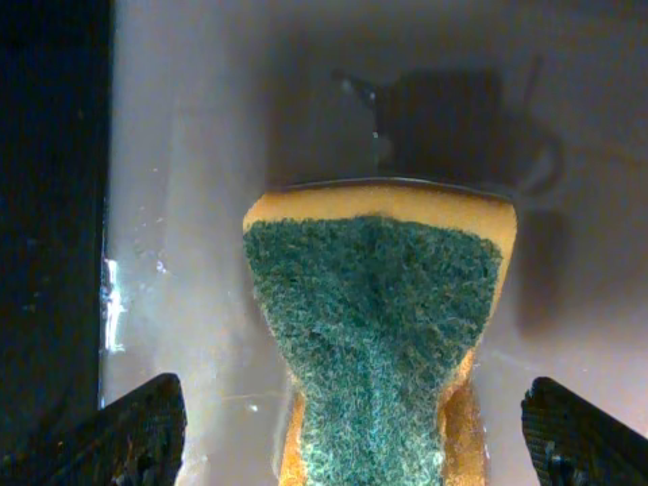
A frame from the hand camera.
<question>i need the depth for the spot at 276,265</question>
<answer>Roughly 3.3 in from the viewpoint.</answer>
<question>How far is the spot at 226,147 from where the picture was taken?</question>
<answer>About 4.3 in from the camera.</answer>
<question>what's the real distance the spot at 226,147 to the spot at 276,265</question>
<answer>My estimate is 1.6 in.</answer>
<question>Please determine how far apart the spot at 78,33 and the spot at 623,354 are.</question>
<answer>Just about 5.8 in.</answer>
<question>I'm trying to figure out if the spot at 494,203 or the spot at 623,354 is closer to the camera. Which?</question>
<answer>Should be the spot at 494,203.</answer>
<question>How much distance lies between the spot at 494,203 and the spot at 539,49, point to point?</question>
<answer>I'd say 1.4 in.</answer>
